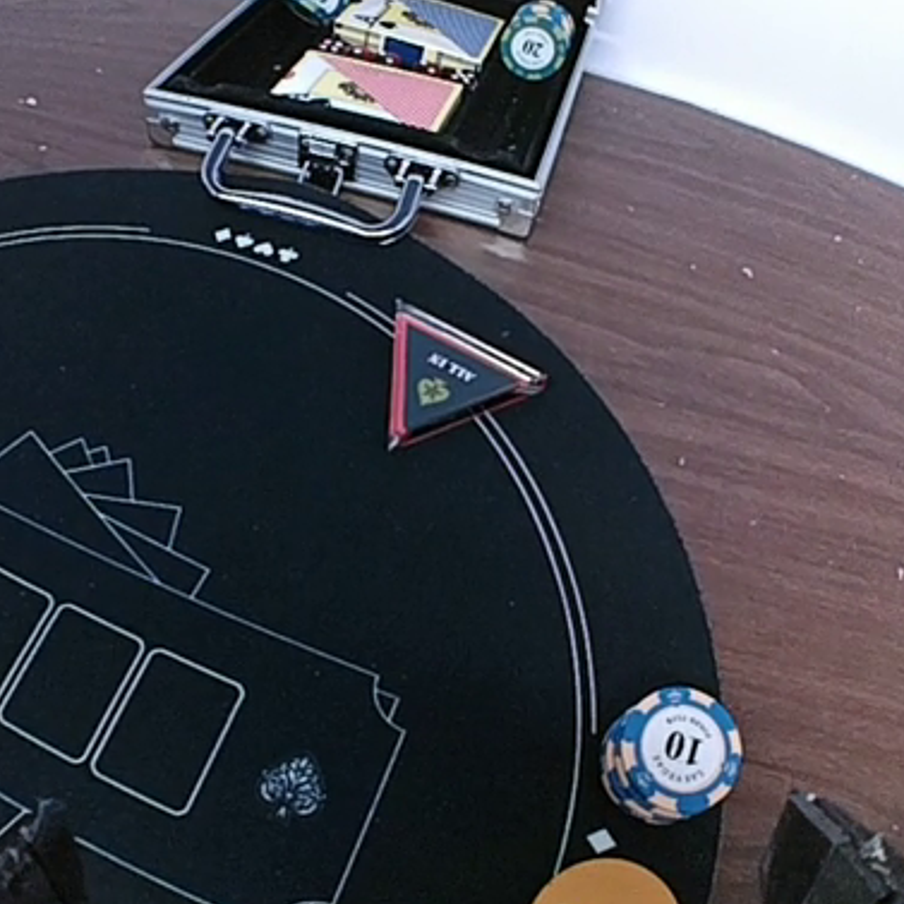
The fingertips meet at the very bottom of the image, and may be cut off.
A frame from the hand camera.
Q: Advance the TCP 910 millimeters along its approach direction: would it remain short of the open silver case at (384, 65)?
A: no
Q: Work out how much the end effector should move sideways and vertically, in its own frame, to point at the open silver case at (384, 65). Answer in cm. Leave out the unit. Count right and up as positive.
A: (-2, 10)
